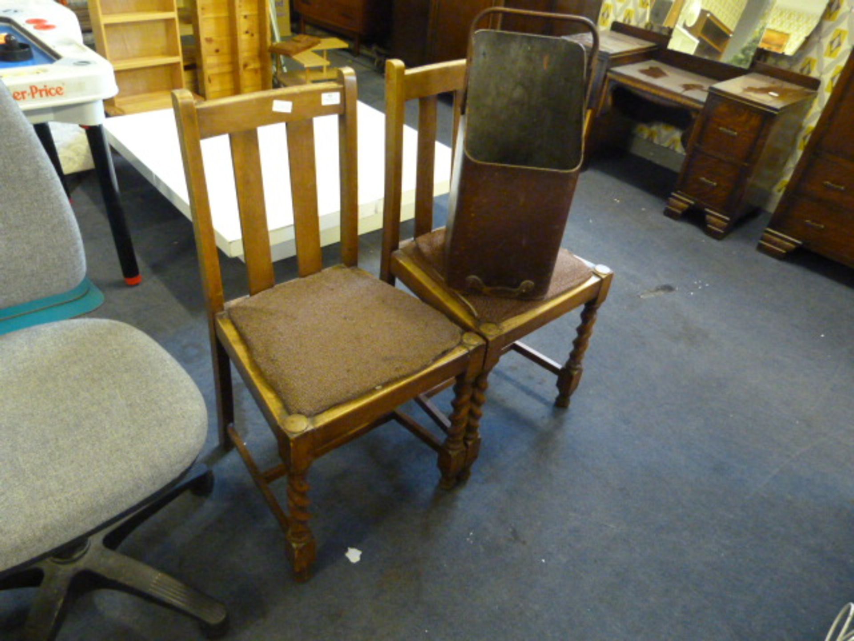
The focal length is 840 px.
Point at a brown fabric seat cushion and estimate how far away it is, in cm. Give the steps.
Position in the image: (339, 336)
Edges: (243, 339), (460, 332)
Size in the image = √((460 − 243)² + (339 − 332)²) = 217 px
Physical size ≈ 47.9 cm
Depth = focal length × physical size ÷ size in the image = 840 × 47.9 ÷ 217 = 185.4 cm
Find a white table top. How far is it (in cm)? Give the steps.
Position in the image: (171, 180)
Edges: (109, 141), (448, 184)
Size in the image = √((448 − 109)² + (184 − 141)²) = 342 px
Physical size ≈ 114.0 cm
Depth = focal length × physical size ÷ size in the image = 840 × 114.0 ÷ 342 = 280.0 cm
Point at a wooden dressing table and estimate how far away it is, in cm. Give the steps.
Position in the image: (710, 115)
Edges: (599, 58), (780, 166)
Size in the image = √((780 − 599)² + (166 − 58)²) = 211 px
Physical size ≈ 83.9 cm
Depth = focal length × physical size ÷ size in the image = 840 × 83.9 ÷ 211 = 334.0 cm
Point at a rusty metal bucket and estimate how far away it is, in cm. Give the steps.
Position in the image: (517, 156)
Edges: (496, 295), (540, 13)
Size in the image = √((540 − 496)² + (295 − 13)²) = 285 px
Physical size ≈ 66.3 cm
Depth = focal length × physical size ÷ size in the image = 840 × 66.3 ÷ 285 = 195.4 cm
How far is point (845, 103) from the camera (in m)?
2.89
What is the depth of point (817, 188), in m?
3.07
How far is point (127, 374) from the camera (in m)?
1.69
